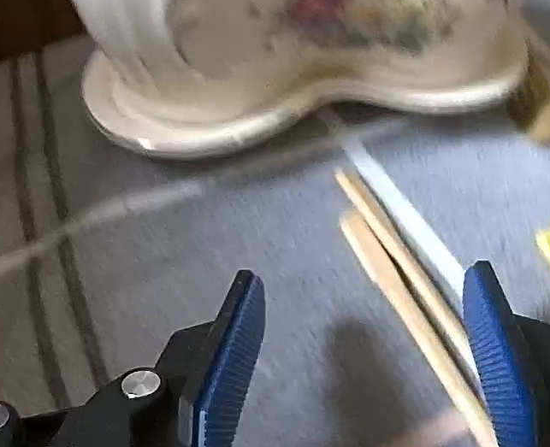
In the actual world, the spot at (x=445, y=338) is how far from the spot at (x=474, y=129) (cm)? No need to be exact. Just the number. 10
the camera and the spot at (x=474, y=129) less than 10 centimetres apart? Nope
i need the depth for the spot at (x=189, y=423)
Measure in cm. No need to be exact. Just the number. 8
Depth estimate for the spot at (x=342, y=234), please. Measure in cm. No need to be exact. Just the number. 18
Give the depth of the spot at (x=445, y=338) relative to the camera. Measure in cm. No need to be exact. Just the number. 15
